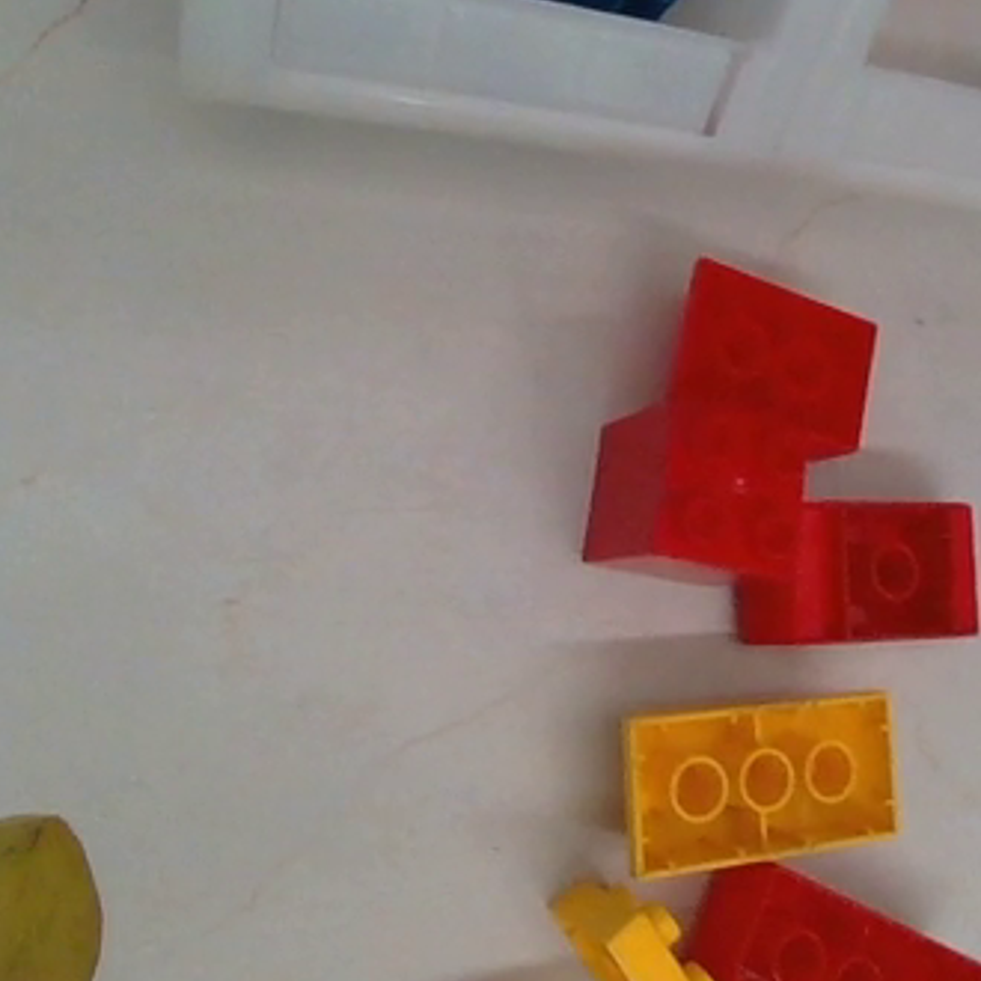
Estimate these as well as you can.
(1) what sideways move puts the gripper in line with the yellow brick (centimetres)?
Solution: right by 2.1
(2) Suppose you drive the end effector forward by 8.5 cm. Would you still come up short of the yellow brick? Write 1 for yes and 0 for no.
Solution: 1
